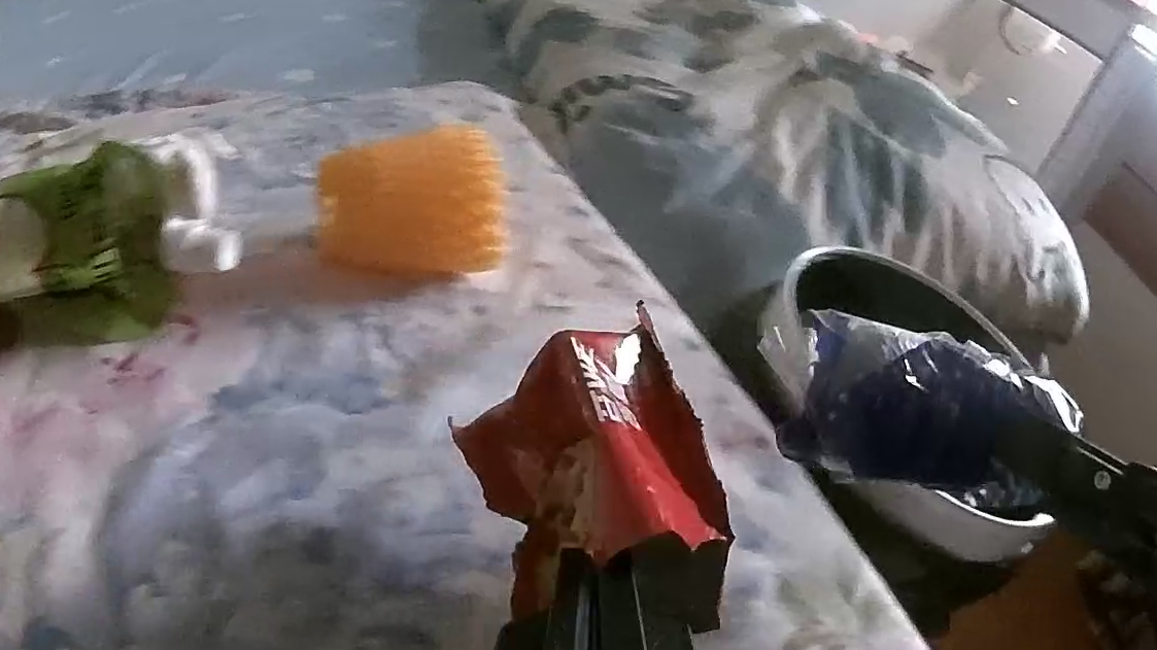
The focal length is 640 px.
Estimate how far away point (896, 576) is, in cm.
24.4
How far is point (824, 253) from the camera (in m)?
0.342
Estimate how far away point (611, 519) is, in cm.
11.6
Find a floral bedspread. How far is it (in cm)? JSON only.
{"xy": [101, 469], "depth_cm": 16.1}
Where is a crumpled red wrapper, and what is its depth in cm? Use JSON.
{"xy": [606, 448], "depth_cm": 12.5}
